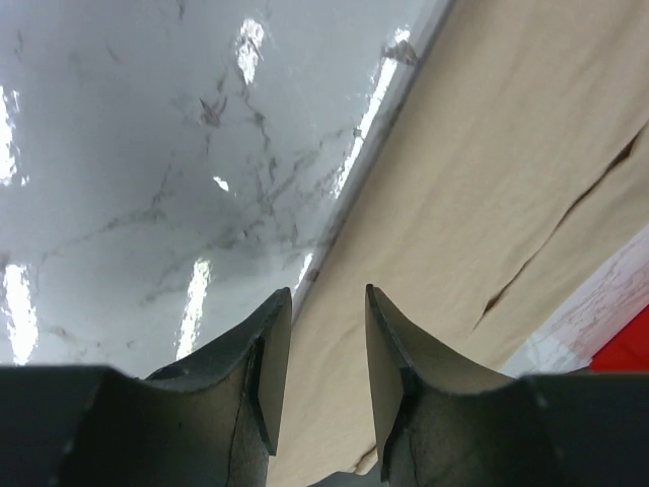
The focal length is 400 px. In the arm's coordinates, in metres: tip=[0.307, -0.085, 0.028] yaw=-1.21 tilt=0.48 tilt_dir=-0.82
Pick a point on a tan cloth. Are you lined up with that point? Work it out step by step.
Tan cloth: at (528, 96)
Going straight down, the gripper lands at: (305, 262)
Gap right in the picture ≈ 0.099 m
Gap up in the picture ≈ 0.052 m
Picture right, in the arm's axes = (cos(yaw), sin(yaw)) = (cos(-1.21), sin(-1.21)) = (0.353, -0.936)
Picture up, in the arm's axes = (-sin(yaw), cos(yaw)) = (0.936, 0.353)
Move = gap right * picture right + gap up * picture up = 0.099 * (0.353, -0.936) + 0.052 * (0.936, 0.353) = (0.084, -0.074) m
New position = tip + move = (0.307, -0.085) + (0.084, -0.074) = (0.391, -0.159) m
Distance to move = sqrt(0.084^2 + (-0.074)^2) = 0.112 m
Lined up (within 0.02 m)? 0.112 >= 0.02, so no
